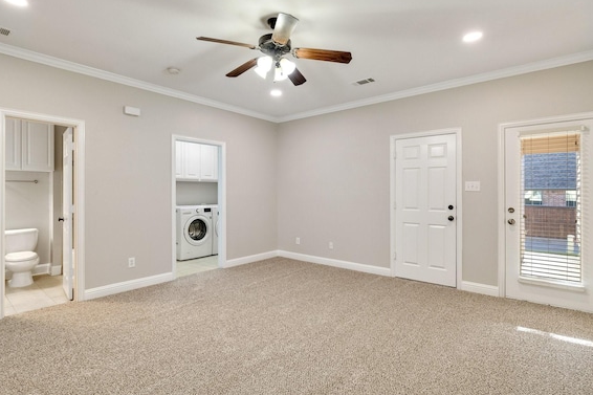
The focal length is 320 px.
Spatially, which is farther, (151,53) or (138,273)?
(138,273)

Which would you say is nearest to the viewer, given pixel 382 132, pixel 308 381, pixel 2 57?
pixel 308 381

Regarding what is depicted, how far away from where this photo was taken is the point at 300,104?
500 cm

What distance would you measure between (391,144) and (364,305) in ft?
7.55

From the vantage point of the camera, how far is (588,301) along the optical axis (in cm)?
330

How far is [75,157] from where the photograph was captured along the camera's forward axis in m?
3.51

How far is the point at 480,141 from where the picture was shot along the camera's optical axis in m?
3.87

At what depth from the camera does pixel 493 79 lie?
374 cm

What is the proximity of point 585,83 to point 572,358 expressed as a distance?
104 inches

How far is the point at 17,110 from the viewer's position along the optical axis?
3.05 m

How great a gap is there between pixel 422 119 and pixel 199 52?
2925 millimetres

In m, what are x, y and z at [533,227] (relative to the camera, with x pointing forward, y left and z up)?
(3.58, -2.60, -0.33)

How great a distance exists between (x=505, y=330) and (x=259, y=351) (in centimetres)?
217

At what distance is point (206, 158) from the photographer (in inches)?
235

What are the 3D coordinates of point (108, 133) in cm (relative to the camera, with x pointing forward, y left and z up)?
(372, 223, 76)

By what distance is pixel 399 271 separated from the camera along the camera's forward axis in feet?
15.0

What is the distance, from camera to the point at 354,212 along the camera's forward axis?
16.5 feet

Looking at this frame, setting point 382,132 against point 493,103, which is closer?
point 493,103

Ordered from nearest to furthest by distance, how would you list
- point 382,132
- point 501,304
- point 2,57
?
1. point 2,57
2. point 501,304
3. point 382,132

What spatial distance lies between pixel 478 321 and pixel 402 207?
1.78 metres

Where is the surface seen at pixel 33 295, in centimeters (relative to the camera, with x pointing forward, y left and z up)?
(378, 315, -118)

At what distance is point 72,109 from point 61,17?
1.22 meters
